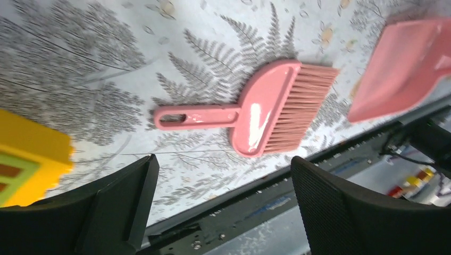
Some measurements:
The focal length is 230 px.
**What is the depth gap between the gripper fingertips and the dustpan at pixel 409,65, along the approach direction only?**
0.203 m

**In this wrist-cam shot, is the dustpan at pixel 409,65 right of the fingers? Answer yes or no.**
yes

